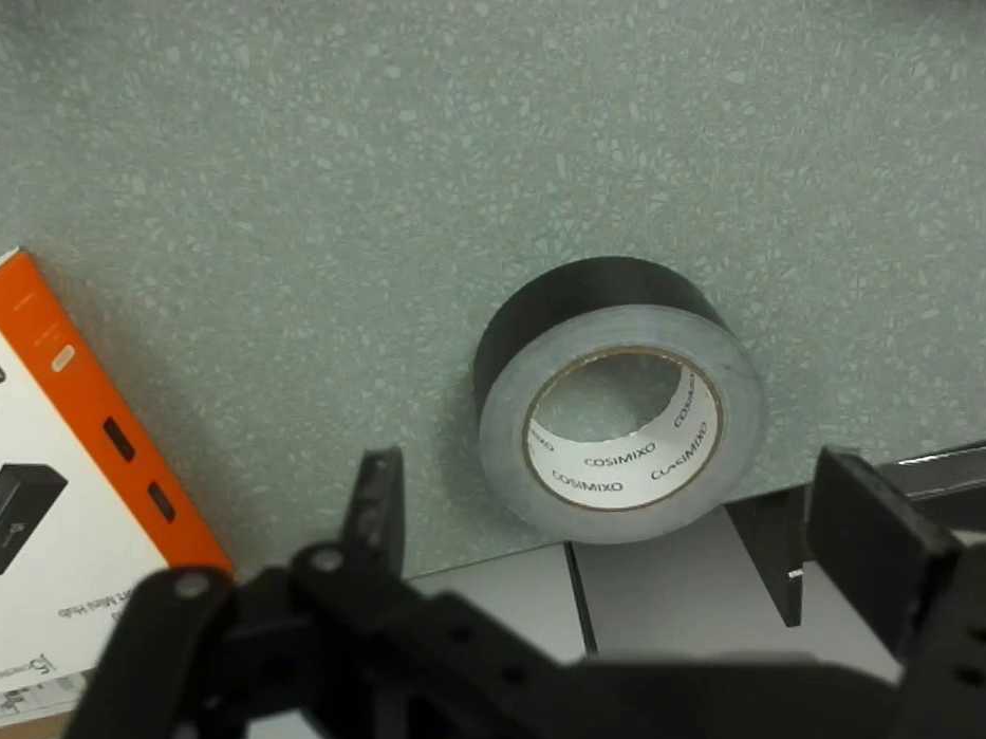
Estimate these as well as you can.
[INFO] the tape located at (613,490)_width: 11.3 cm
